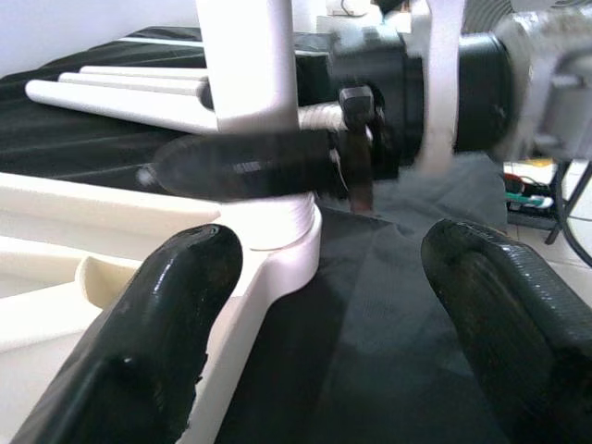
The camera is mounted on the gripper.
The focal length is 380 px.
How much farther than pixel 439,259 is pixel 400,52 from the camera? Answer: 4.0 cm
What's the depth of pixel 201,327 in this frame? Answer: 7.5 cm
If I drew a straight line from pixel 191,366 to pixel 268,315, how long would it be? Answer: 17.5 cm
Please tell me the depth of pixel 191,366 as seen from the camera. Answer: 7.0 cm
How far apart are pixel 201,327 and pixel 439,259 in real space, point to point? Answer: 5.7 cm
